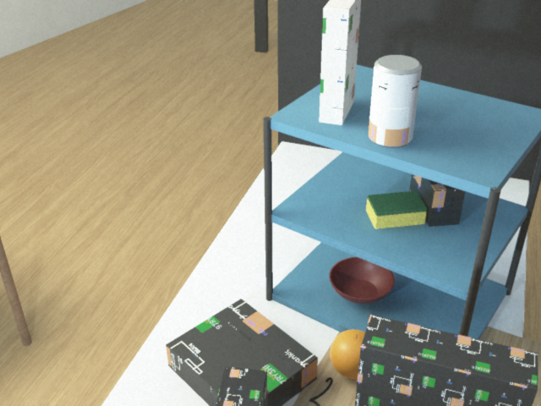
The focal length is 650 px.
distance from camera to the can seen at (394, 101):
927 mm.
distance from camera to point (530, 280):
2254 mm.
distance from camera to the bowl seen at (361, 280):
1286 mm.
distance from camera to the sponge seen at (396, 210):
1107 mm.
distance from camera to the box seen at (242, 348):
1095 mm.
